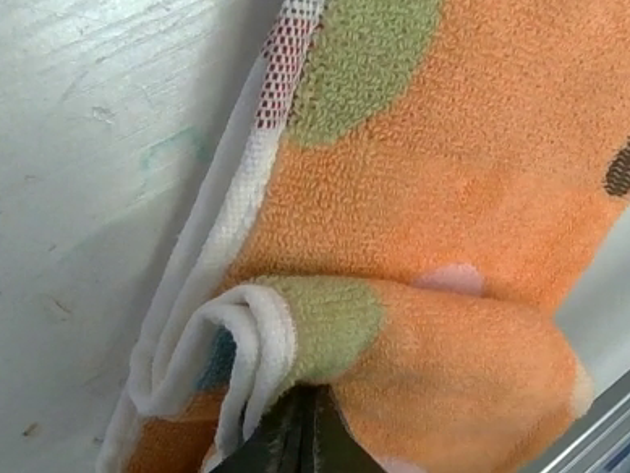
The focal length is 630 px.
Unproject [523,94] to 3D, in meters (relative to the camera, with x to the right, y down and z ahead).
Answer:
(0.045, -0.031, 0.138)

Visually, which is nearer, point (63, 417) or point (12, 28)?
point (12, 28)

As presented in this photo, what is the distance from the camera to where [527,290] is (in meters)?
0.17

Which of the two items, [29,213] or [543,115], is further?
[543,115]

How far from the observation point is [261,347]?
11.6 centimetres

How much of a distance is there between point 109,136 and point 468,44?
69 mm

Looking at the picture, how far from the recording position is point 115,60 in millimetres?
106

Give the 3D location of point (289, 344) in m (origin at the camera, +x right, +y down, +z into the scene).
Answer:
(-0.005, 0.020, 0.116)

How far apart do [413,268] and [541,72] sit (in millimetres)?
51

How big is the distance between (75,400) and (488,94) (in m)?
0.11

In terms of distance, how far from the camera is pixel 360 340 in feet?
0.41

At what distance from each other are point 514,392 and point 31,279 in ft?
0.39

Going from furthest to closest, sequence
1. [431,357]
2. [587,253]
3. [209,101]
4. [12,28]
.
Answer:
[587,253] > [431,357] > [209,101] > [12,28]

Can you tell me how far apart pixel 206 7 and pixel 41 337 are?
6.8cm

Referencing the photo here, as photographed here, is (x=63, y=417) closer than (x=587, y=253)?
Yes

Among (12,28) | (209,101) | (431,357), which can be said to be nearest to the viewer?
(12,28)

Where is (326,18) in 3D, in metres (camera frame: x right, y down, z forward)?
(0.002, -0.037, 0.110)

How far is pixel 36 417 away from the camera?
5.05 inches

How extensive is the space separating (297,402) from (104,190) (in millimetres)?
54

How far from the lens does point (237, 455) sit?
0.315 ft

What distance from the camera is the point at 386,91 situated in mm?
121

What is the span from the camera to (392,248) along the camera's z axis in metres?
0.14

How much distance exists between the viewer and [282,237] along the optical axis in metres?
0.12
